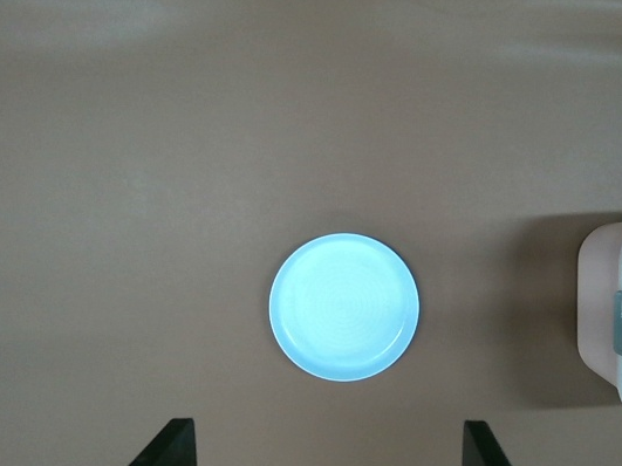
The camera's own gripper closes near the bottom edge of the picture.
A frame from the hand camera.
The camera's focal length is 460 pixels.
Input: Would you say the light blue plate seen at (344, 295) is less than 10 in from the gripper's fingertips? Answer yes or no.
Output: no
